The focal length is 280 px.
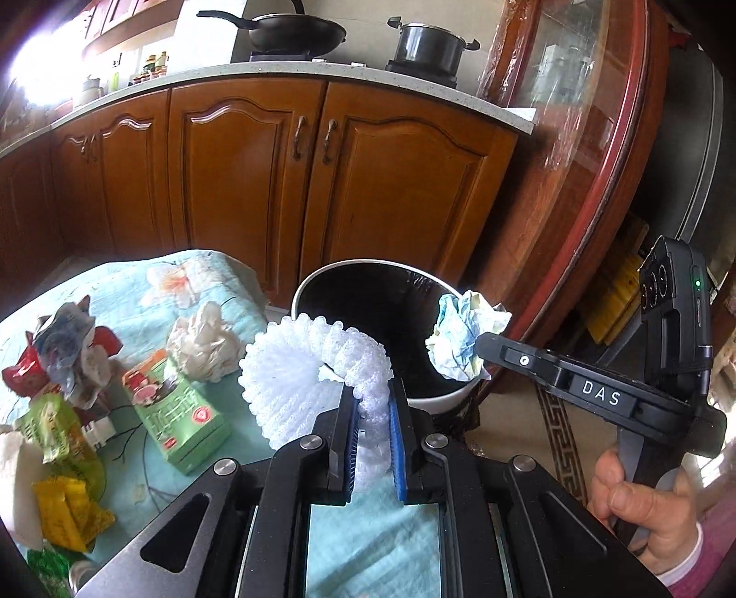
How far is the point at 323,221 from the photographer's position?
659 millimetres

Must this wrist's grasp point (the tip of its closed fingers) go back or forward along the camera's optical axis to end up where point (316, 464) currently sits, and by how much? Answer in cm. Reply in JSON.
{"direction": "back", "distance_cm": 6.2}

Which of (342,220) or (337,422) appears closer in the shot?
(337,422)

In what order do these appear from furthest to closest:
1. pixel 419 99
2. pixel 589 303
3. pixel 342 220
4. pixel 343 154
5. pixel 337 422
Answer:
pixel 589 303
pixel 342 220
pixel 343 154
pixel 419 99
pixel 337 422

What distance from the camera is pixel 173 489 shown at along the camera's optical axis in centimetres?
14.0

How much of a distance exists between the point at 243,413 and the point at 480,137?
64.9cm

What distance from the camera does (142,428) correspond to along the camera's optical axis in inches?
6.52

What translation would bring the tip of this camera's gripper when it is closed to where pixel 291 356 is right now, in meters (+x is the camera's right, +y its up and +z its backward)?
(-0.042, 0.012, -0.014)

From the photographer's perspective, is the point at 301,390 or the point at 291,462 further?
the point at 301,390

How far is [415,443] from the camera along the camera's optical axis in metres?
0.076

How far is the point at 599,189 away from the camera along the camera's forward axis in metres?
0.378

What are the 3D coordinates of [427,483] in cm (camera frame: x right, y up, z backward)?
(1.4, -4.3, -6.4)

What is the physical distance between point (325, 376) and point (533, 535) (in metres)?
0.123

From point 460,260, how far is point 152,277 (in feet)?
2.207

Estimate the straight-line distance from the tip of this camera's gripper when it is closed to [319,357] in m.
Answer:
0.030

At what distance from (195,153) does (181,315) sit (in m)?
0.542

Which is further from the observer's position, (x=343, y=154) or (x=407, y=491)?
(x=343, y=154)

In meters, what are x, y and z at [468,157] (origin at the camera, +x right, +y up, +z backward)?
(0.208, 0.343, -0.545)

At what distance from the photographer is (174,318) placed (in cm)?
26.1

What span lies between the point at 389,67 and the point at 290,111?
1.087 feet

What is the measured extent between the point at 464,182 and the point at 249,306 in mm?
532

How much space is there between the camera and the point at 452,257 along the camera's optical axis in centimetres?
71.9

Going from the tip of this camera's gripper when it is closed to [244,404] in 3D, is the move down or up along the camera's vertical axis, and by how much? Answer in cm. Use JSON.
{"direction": "down", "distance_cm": 4.0}

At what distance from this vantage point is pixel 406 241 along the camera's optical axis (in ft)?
2.258

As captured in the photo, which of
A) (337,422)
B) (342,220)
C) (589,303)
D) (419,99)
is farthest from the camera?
(589,303)

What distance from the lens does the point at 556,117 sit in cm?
49.1

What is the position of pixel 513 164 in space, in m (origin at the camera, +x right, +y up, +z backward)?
(0.428, 0.453, -0.722)
